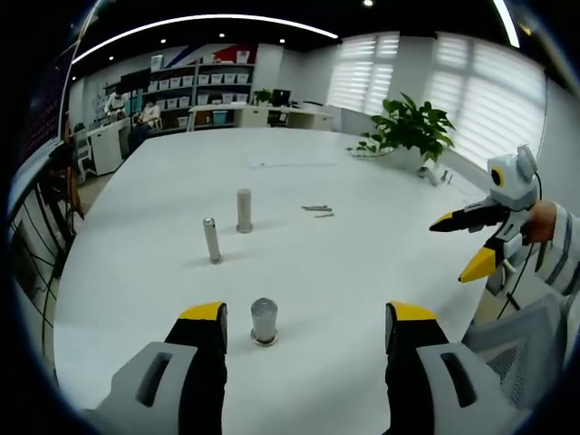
Out of pixel (x=364, y=67) and pixel (x=327, y=69), the one further from the camera is pixel (x=327, y=69).
The camera is separated from pixel (x=192, y=115) by 2.3 m.
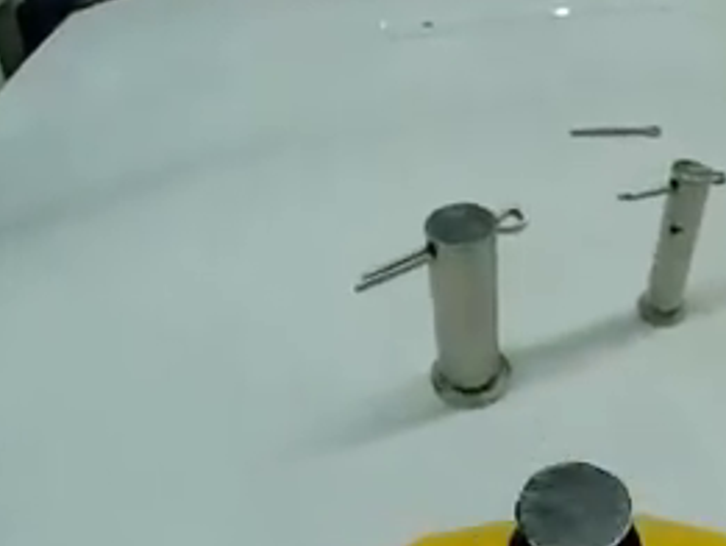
Out of pixel (x=616, y=1) and pixel (x=460, y=330), the one further from the camera is pixel (x=616, y=1).
The camera is separated from pixel (x=585, y=377) by 0.2 m.
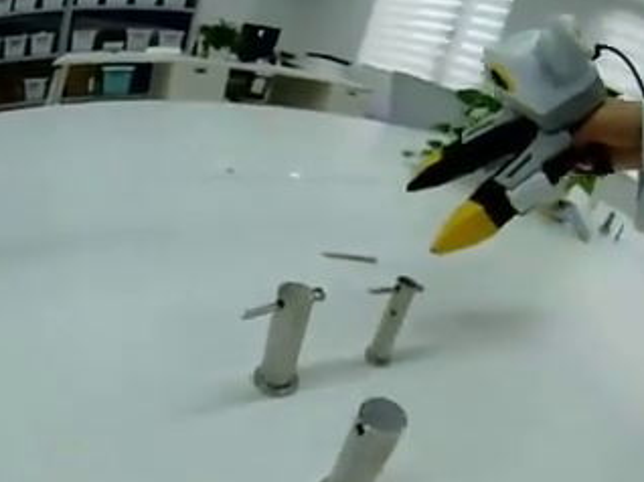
Out of pixel (x=165, y=211) and pixel (x=329, y=108), the one further from the camera is pixel (x=329, y=108).
The camera is separated from pixel (x=314, y=262) by 0.4 m.
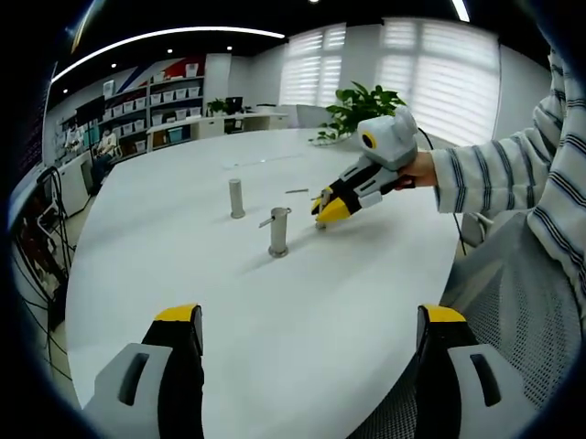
Out of pixel (x=214, y=299) and pixel (x=408, y=200), the one further from the camera is pixel (x=408, y=200).
The camera is separated from pixel (x=166, y=220) by 0.3 m.
